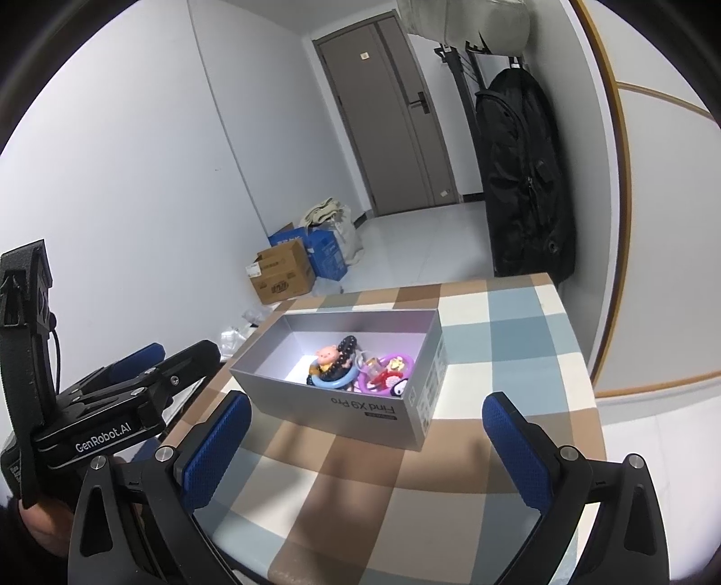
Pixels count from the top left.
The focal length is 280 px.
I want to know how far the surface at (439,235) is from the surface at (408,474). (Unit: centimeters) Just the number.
177.1
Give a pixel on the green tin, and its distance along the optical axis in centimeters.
not visible
